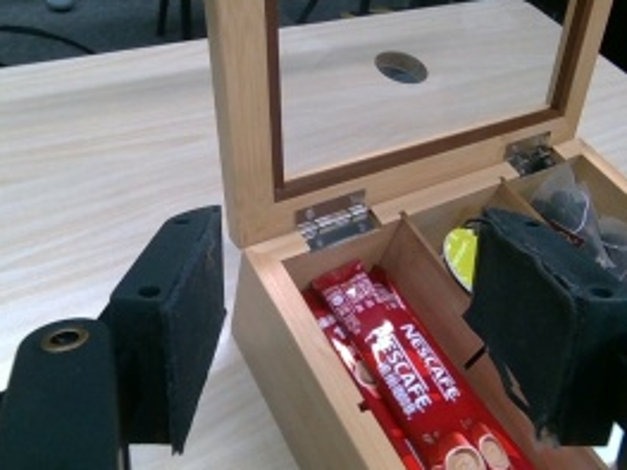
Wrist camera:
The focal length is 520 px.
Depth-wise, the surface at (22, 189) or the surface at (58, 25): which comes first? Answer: The surface at (22, 189).
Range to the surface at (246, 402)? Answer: 254 mm.
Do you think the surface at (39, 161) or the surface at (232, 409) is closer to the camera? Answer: The surface at (232, 409).
